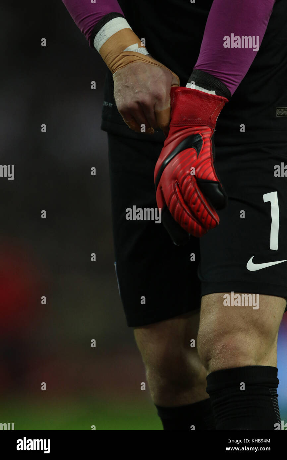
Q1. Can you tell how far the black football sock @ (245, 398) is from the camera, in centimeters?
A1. Around 133.2 cm.

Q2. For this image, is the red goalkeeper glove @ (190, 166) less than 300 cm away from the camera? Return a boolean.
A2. True

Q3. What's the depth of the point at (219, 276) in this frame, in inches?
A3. About 55.1 in.

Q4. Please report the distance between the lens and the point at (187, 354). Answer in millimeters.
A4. Looks like 1640 mm.

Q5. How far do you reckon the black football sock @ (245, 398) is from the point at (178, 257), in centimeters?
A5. Around 37.6 cm.

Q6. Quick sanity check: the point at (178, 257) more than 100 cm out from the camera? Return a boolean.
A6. True

